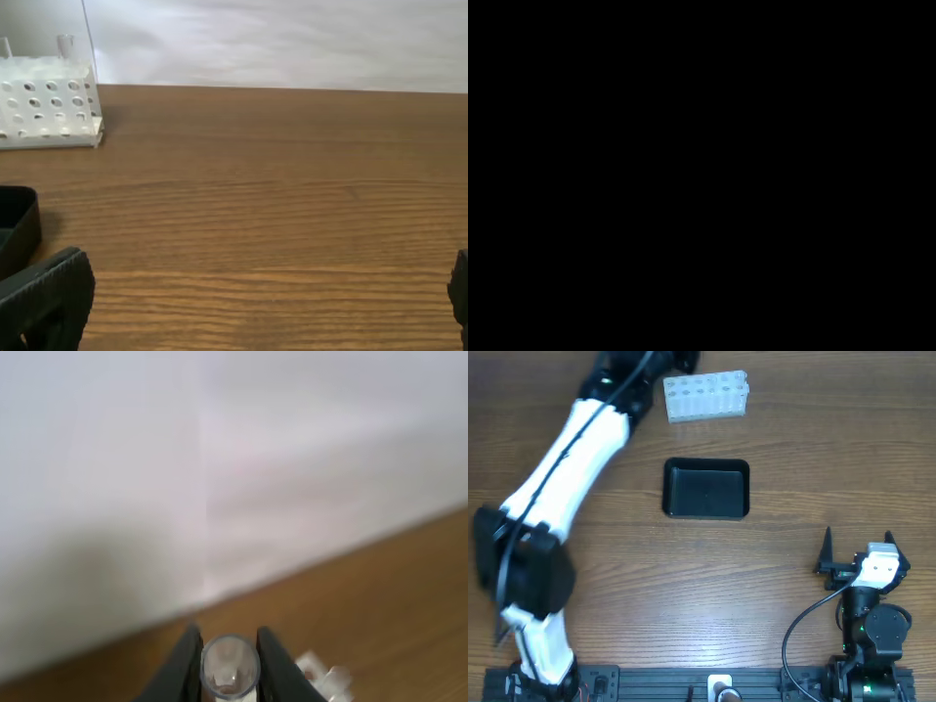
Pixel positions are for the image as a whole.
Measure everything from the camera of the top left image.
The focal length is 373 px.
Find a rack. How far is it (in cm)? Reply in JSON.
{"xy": [6, 103], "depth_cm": 40.2}
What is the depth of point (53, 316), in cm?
8.2
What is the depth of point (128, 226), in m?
0.345
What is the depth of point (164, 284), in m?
0.296
